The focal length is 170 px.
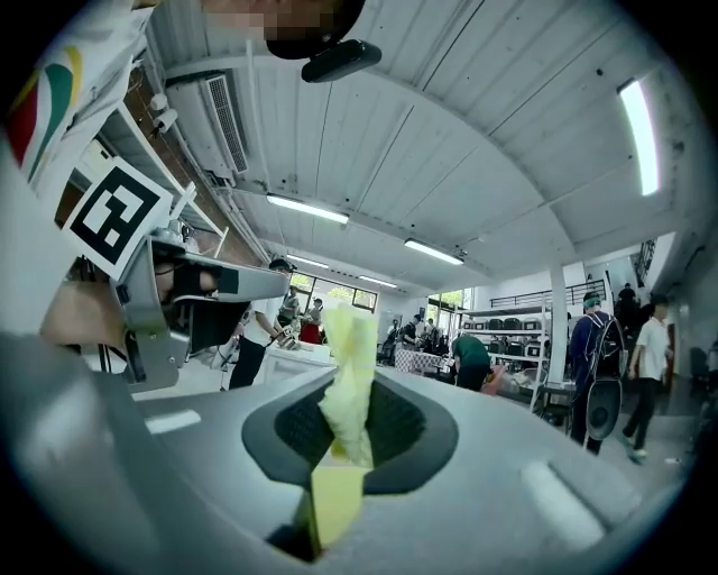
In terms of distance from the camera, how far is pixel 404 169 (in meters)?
1.652

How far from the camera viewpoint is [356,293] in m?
4.967

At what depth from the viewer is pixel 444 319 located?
4.793 m

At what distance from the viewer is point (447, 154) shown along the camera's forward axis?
1.328m

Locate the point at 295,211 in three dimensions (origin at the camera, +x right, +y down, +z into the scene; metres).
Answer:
(-1.104, -1.302, 2.854)

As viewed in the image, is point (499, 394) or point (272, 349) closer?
point (272, 349)

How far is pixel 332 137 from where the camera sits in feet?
4.705

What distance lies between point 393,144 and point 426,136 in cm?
34.0

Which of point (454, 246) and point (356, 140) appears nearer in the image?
point (356, 140)

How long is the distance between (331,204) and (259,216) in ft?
5.928

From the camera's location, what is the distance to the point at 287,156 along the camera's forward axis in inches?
68.22

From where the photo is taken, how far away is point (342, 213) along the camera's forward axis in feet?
7.098

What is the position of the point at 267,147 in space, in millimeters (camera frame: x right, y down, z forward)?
(-1086, -1660, 1603)

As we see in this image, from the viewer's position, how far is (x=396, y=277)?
4602 mm

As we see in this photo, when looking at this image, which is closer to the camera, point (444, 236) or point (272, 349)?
point (272, 349)

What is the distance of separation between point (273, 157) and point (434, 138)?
1906 mm

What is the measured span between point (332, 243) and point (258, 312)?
2827mm
